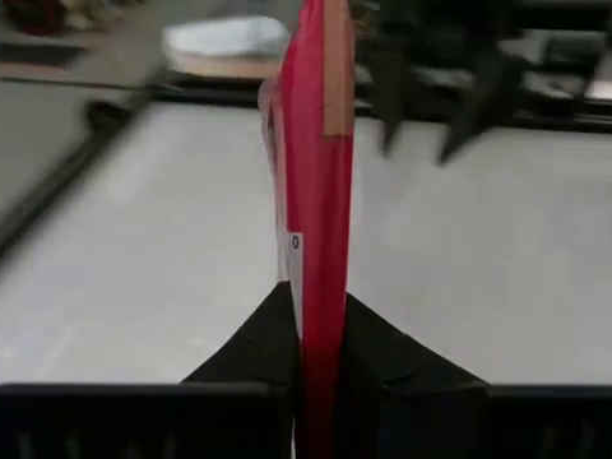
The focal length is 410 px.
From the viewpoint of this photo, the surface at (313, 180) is 7.4 centimeters away.
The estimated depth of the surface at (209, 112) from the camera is 61.9 centimeters.
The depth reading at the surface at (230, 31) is 137.7 centimeters.
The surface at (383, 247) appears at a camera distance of 41.5 centimeters.
